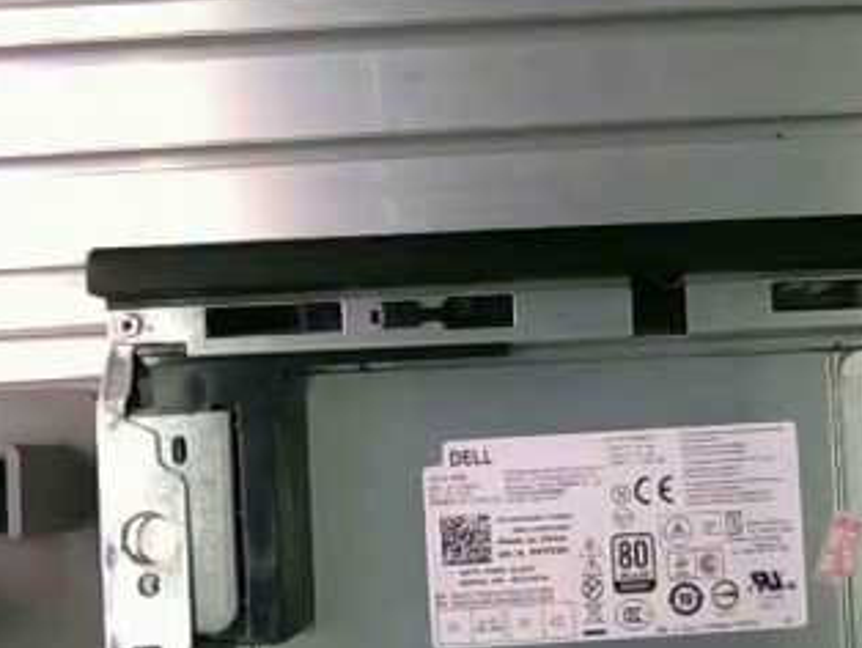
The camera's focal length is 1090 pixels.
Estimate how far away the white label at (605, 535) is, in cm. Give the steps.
Actual size ≈ 7.8 cm
Edges: (426, 546), (802, 525)
Size in the image = √((802 - 426)² + (546 - 525)²) = 377 px
Depth = focal length · actual size / size in the image = 1090 · 7.8 / 377 = 22.6 cm
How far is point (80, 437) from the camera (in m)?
0.376
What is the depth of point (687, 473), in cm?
22.5
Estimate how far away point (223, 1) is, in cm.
38.7
